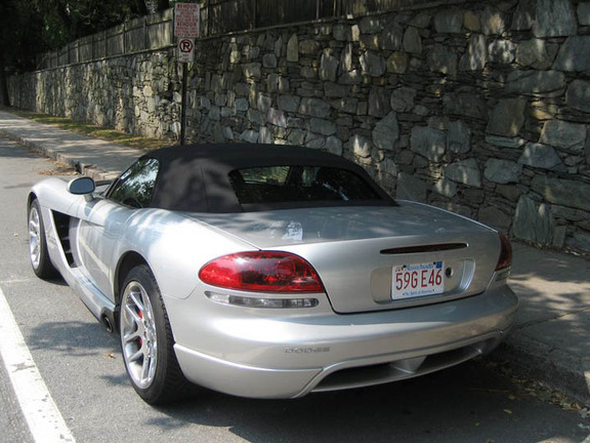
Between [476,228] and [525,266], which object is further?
[525,266]

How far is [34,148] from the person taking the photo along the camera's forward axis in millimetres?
17338

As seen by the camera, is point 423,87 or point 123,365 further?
point 423,87

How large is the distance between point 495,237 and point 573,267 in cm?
263

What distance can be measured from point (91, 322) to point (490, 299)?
2882 millimetres

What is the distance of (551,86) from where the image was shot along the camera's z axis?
20.2ft

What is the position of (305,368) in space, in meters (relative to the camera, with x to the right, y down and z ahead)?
(0.05, 0.65, 2.83)

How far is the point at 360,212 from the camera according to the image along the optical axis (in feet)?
11.9

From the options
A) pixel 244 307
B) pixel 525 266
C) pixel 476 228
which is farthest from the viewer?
pixel 525 266

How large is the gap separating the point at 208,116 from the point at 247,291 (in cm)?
1177

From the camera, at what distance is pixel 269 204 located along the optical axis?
3.70m

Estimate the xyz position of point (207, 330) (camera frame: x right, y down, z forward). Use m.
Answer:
(-0.41, 0.51, 2.96)

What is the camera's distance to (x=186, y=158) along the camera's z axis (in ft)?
13.0

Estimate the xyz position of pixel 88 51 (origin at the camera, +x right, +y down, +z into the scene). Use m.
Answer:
(-8.32, -6.83, 25.58)

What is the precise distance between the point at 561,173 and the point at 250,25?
25.8 feet

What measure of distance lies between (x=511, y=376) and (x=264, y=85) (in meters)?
8.61

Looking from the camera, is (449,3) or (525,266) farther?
(449,3)

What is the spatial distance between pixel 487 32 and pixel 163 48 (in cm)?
1173

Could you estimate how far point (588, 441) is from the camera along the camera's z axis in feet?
6.82

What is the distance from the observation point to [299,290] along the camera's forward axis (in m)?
2.90

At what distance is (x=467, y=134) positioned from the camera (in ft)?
23.5

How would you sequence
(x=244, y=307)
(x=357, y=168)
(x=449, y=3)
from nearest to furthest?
1. (x=244, y=307)
2. (x=357, y=168)
3. (x=449, y=3)

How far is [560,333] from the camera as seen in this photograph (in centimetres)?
419
